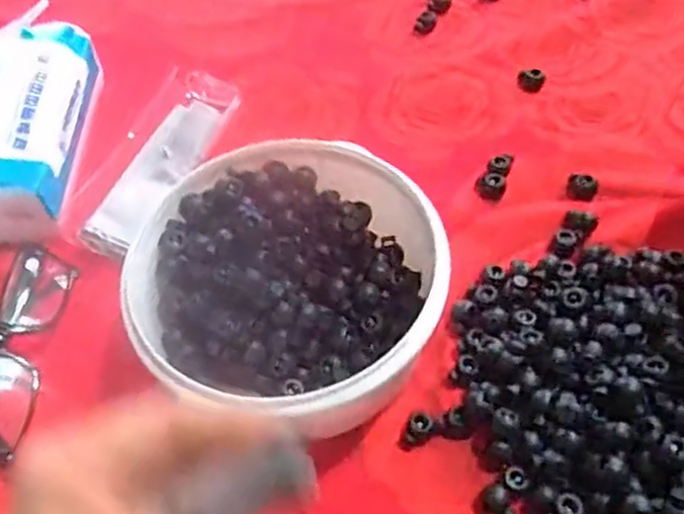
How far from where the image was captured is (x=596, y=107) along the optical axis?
0.517 metres

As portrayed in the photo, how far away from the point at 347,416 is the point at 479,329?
90mm

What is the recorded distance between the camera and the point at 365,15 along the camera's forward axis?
597mm

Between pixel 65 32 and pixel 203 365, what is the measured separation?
29.8 centimetres

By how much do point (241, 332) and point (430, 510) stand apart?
0.132m

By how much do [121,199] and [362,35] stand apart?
23.3 cm

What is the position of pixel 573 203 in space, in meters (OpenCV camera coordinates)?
(0.148, -0.034, 0.465)

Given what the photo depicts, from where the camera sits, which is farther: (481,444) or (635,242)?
(635,242)

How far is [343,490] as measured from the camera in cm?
37.6

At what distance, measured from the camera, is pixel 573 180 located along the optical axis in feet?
1.530

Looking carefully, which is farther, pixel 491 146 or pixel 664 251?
pixel 491 146

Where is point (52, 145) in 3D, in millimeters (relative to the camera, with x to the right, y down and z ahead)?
(-189, -73, 475)

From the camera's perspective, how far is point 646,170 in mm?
473

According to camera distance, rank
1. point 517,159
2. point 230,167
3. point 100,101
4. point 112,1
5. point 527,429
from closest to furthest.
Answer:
1. point 527,429
2. point 230,167
3. point 517,159
4. point 100,101
5. point 112,1

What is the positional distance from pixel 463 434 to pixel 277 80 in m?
0.310

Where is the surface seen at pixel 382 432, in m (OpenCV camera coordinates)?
(0.021, 0.094, 0.391)

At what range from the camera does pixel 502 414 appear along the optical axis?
14.66 inches

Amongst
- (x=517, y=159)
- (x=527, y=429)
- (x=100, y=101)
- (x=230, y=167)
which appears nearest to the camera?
(x=527, y=429)

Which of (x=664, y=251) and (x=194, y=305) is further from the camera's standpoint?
(x=664, y=251)

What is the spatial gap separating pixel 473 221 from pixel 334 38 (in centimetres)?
21.6

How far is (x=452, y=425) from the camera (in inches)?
15.09

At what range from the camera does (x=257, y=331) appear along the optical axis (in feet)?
1.252

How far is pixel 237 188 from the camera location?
0.410m
